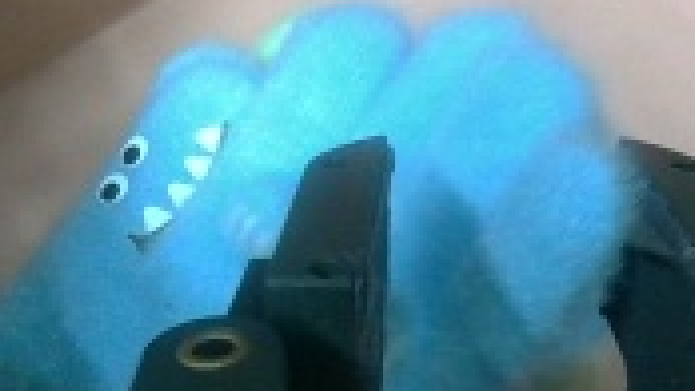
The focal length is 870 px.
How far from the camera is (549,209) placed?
88mm

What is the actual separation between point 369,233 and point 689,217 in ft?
0.098

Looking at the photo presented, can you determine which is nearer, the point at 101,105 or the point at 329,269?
the point at 329,269

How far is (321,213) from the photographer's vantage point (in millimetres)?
84

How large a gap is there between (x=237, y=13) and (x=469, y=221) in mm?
149

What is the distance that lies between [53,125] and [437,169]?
0.149m

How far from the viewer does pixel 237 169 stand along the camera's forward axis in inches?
5.67

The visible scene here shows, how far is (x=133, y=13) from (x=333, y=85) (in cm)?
11.6

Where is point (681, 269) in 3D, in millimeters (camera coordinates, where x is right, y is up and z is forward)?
(30, -7, 75)

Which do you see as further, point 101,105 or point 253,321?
point 101,105

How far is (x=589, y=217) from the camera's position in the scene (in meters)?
0.086

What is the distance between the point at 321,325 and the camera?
0.237 ft

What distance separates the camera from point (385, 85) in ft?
0.428

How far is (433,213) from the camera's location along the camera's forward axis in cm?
9.9

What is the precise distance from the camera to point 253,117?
146mm

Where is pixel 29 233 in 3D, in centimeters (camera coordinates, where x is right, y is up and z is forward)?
(-7.4, -0.9, 21.1)

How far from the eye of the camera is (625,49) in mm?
205

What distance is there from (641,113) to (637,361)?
0.124 meters

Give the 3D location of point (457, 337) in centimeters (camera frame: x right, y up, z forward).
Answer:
(1.3, -1.7, 10.1)
